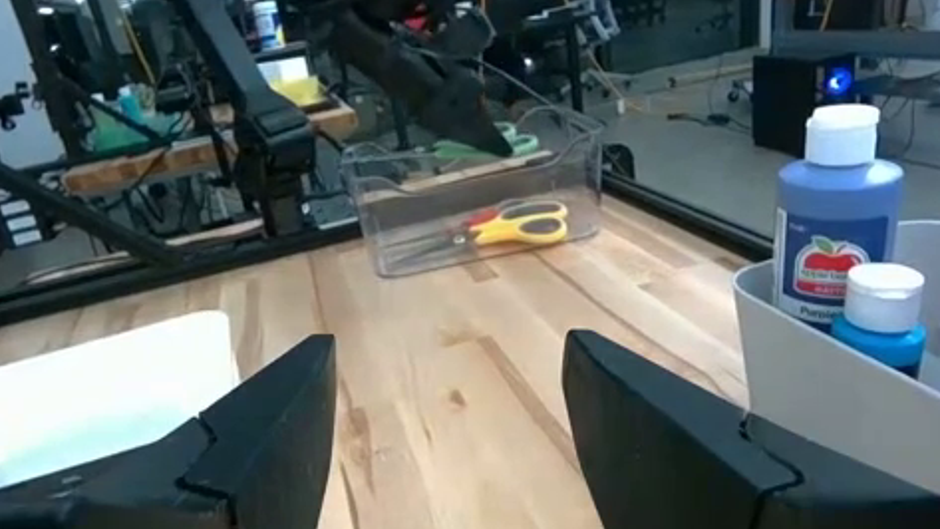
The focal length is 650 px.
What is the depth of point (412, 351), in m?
0.513
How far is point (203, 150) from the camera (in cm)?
178.0
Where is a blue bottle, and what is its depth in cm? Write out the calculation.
Location: (821, 203)
Edge pixels: (833, 317), (844, 105)
Size in the image = √((844 - 833)² + (317 - 105)²) = 212 px
Physical size ≈ 9.9 cm
Distance = focal length · physical size / size in the image = 650 · 9.9 / 212 = 30.4 cm
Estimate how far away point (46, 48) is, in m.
2.043
